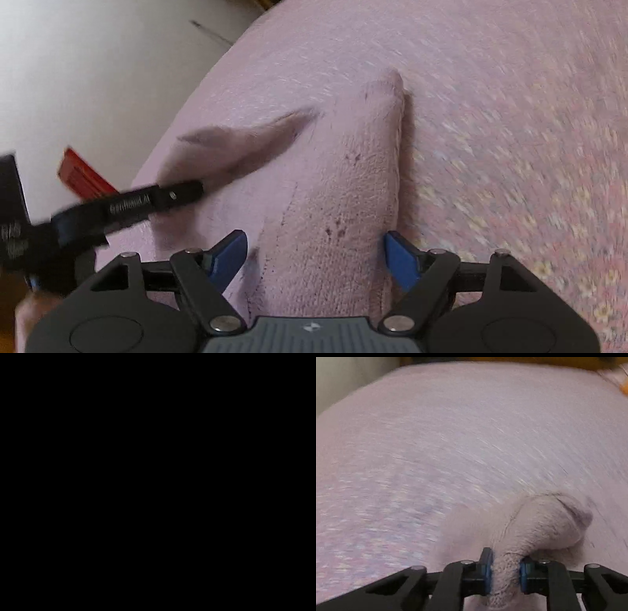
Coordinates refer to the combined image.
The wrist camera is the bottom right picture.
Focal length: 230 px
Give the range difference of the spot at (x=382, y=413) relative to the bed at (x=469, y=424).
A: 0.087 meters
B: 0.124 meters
A: 0.087 meters
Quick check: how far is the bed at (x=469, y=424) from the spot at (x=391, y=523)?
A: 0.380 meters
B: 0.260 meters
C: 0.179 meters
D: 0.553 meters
B: 0.260 meters
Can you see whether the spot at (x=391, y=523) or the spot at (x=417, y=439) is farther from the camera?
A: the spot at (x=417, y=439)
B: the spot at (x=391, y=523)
A: the spot at (x=417, y=439)
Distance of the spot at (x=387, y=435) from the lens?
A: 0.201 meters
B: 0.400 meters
B: 0.400 meters
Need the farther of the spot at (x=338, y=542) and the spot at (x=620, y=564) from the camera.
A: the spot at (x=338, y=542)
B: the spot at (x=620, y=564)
A: the spot at (x=338, y=542)
